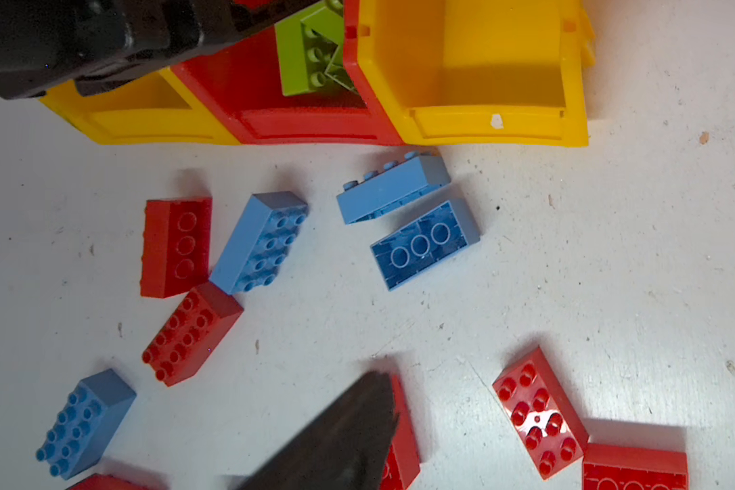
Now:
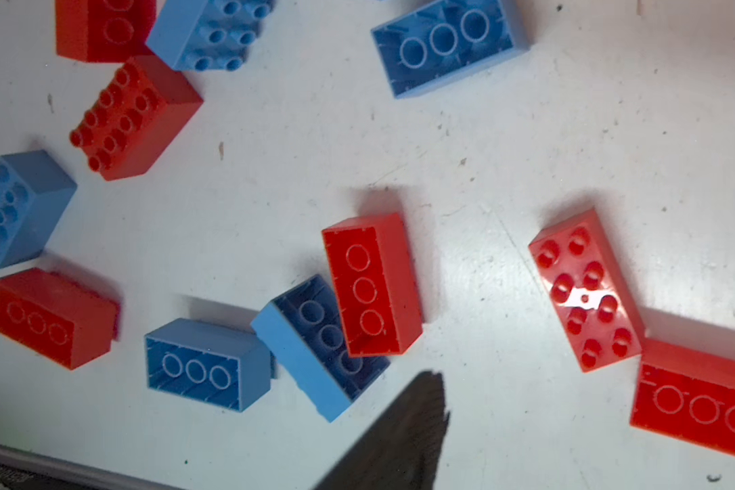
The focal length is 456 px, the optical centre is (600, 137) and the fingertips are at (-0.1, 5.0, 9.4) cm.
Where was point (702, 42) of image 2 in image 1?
[594, 218]
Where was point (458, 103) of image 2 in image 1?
[434, 283]
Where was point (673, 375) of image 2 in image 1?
[609, 469]
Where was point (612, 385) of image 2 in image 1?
[567, 487]
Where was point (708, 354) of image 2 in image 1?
[635, 447]
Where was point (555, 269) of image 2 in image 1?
[513, 399]
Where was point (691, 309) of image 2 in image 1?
[619, 413]
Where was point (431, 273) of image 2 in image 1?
[424, 419]
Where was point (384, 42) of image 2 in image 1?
[379, 252]
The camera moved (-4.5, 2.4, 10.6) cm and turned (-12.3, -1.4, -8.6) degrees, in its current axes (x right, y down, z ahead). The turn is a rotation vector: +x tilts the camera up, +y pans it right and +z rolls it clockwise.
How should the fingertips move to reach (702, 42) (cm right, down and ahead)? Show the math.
Same point in image 1: (594, 218)
Lens distortion: small
Without the rotation = (594, 218) rotated by (12.3, 1.4, 8.6) degrees = (601, 119)
Shift in x = 601 - 702 = -101 px
Pixels from centre = 601 - 600 = 1 px
Depth = (focal length * move right - pixels from centre * move ahead) / shift = (456 * (-4.5) - 1 * 10.6) / (-101) = (-2052 - 10.6) / (-101) = -2062.6 / (-101) = 20.4 cm
Right of the camera ≈ 4.6 cm
Down from the camera ≈ -3.9 cm
Offset = (right, down, depth) - fingertips = (4.6, -3.9, 20.4) - (-0.1, 5.0, 9.4) = (4.7, -8.9, 11.0) cm
Would the fingertips close on that exact spot? no
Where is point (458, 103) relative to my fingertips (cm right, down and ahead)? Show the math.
Same point in image 1: (434, 283)
Lens distortion: small, but non-square pixels can throw off triangulation
Estimated depth ≈ 23.0 cm
Right of the camera = (x - centre x) * depth / focal length = (458 - 600) * 23.0 / 456 = -7.2 cm
Down from the camera = (y - centre y) * depth / focal length = (103 - 137) * 23.0 / 456 = -1.7 cm
Offset = (right, down, depth) - fingertips = (-7.2, -1.7, 23.0) - (-0.1, 5.0, 9.4) = (-7.1, -6.7, 13.6) cm
Would the fingertips close on that exact spot? no
